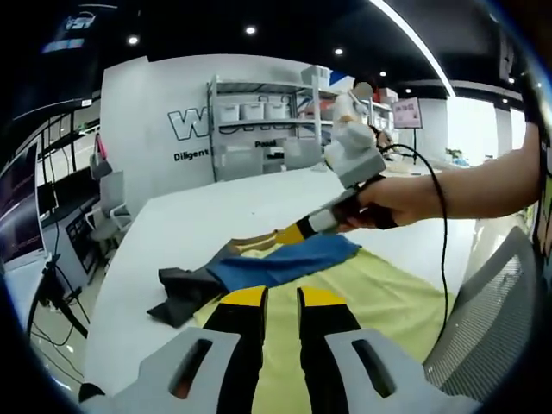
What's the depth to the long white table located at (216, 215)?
It's roughly 607 millimeters from the lens.
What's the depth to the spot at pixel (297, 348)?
It's roughly 178 millimeters from the lens.
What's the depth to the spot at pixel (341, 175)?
It's roughly 211 millimeters from the lens.
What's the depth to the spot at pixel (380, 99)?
It's roughly 3898 millimeters from the lens.
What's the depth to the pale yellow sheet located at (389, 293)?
It's roughly 238 millimeters from the lens.
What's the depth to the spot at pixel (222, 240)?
It's roughly 447 millimeters from the lens.
